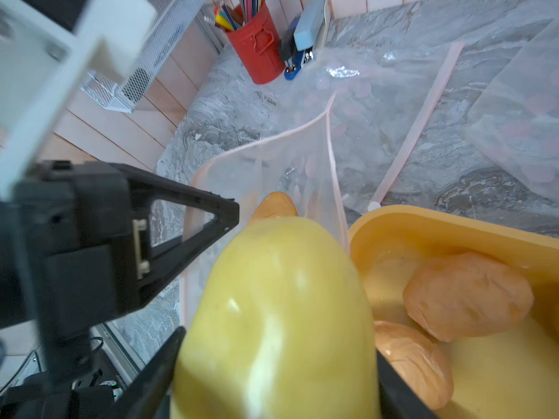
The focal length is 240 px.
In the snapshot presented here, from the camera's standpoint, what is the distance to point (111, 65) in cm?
9.6

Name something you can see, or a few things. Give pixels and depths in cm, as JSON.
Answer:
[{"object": "greenish-yellow oval potato", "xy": [273, 289], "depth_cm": 6.6}]

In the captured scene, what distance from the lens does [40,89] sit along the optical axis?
90 millimetres

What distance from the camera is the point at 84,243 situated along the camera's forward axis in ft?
0.270

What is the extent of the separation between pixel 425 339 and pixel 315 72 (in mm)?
450

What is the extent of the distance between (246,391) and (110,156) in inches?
25.87

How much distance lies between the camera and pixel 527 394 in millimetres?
200

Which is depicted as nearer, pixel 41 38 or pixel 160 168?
pixel 41 38

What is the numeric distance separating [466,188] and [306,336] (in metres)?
0.304

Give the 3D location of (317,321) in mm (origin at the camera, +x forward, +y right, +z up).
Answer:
(63, 10, -28)

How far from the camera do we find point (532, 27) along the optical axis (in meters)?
0.320

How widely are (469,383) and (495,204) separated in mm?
167

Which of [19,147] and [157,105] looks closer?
[19,147]

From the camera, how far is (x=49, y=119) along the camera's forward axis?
3.19 inches

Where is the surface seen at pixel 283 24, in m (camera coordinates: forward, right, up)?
(0.571, 0.008, 0.424)

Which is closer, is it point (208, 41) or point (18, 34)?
point (18, 34)

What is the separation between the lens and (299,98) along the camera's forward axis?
459 mm

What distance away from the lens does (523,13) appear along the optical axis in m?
0.333
